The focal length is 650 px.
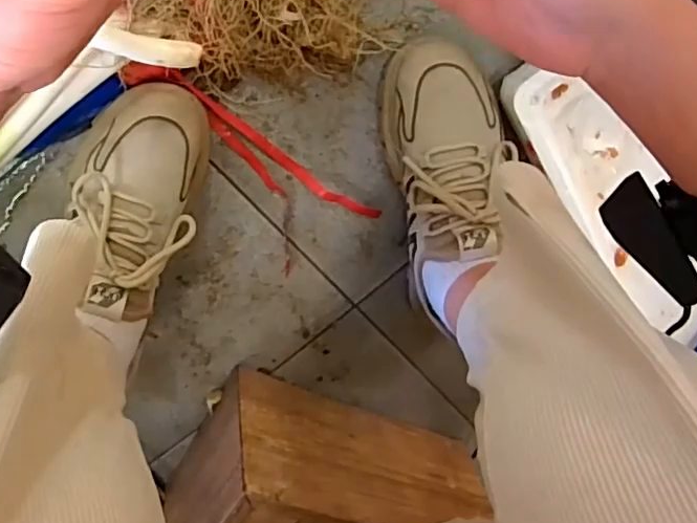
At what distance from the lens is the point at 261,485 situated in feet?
1.648

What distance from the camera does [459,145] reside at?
20.80 inches

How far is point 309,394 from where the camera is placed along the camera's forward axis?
0.677m

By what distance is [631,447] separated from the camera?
0.259 m

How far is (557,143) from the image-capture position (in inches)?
22.66

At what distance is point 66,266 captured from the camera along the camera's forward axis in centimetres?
33.2

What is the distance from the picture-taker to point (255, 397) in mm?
612

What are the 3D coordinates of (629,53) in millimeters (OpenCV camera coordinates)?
(113, -80, 228)

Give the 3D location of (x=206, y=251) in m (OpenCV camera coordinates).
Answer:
(-0.132, -0.009, 0.593)

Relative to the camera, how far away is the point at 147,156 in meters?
0.490

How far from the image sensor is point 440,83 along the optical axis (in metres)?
0.517
